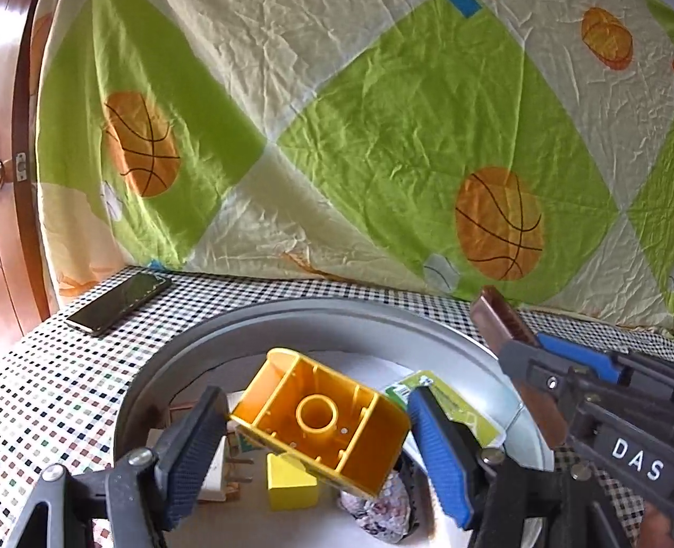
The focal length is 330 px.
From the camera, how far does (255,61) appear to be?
340 millimetres

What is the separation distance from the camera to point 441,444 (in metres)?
0.078

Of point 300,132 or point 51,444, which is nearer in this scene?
point 51,444

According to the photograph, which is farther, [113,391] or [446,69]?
[446,69]

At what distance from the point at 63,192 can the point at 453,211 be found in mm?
616

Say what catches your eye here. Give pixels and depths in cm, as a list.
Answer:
- phone (118,302): 35.5 cm
- yellow toy block (320,423): 9.8 cm
- crumpled foil ball (381,508): 13.9 cm
- green packet (458,407): 18.1 cm
- small yellow cube (290,482): 15.0 cm
- round metal basin (176,365): 21.3 cm

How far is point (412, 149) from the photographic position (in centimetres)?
37.9

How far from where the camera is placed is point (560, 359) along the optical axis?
0.116 m

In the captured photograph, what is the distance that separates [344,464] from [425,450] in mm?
27

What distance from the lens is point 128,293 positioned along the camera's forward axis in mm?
378

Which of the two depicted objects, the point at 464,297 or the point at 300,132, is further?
the point at 464,297

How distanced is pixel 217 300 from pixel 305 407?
0.342m

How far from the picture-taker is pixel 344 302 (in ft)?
0.958

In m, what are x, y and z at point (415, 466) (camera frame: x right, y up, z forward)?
(0.050, -0.115, 0.169)

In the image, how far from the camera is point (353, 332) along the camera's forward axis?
0.291 metres

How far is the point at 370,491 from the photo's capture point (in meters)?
0.087

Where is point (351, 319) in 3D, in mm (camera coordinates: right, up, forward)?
(13, -40, 286)

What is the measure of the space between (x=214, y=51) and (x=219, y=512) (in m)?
0.487
